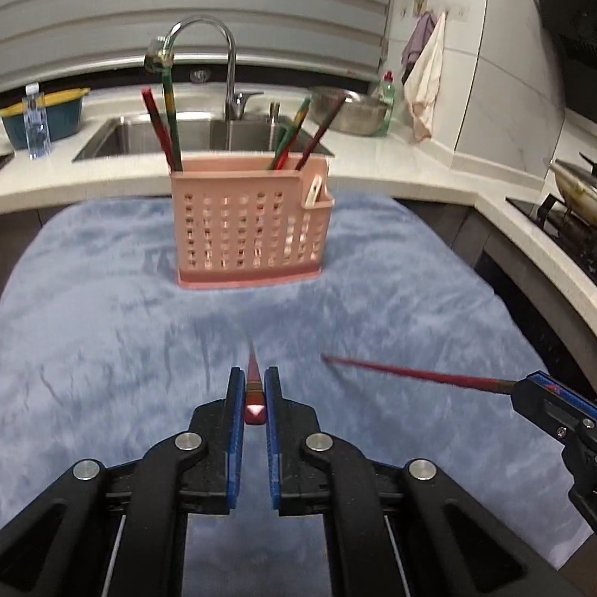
What distance is the blue plush cloth located at (x=97, y=357) from the camera at? (Unit: centimeters) Answer in JSON.
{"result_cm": 30.8}
Would you mind estimating how wide the pink basket located at (x=245, y=227) is? (Unit: centimeters) Answer in JSON.
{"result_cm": 17.8}
Camera-to-pink basket located at (x=245, y=227) range? (Unit: centimeters) Answer in JSON.
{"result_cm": 35.9}
Distance of the red chopstick located at (x=161, y=132) from the lens? (Unit: centimeters) Answer in JSON.
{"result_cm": 27.4}
